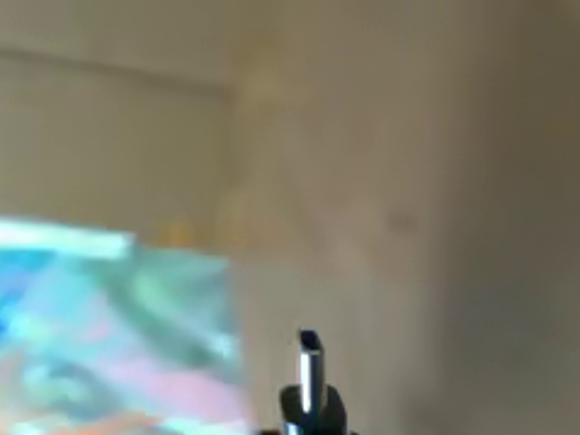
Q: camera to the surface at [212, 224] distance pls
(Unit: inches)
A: 37.8
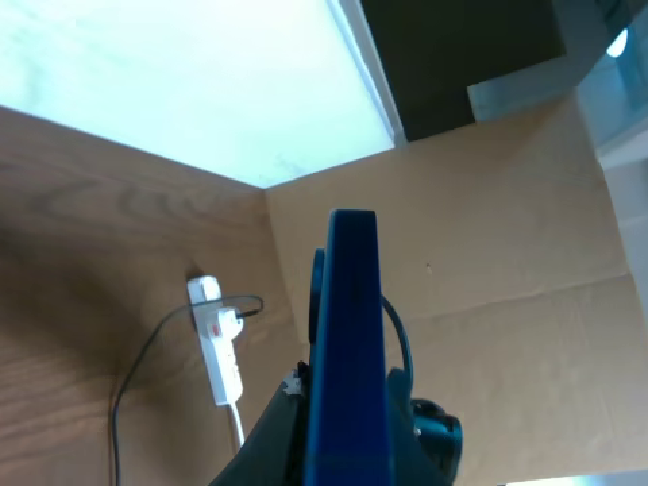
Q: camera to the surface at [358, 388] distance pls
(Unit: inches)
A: 2.8
